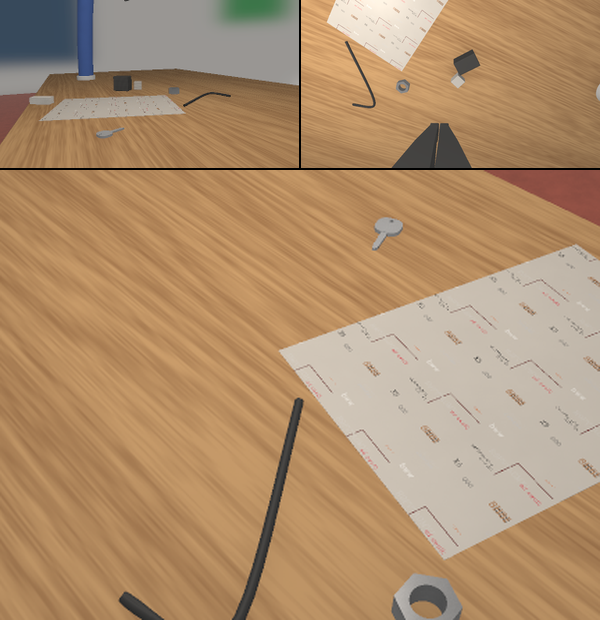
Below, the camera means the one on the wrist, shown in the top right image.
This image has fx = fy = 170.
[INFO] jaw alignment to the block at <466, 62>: 4.5 cm right and 0.1 cm up
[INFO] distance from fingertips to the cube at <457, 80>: 27.1 cm
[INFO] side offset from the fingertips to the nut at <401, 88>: 12.8 cm left
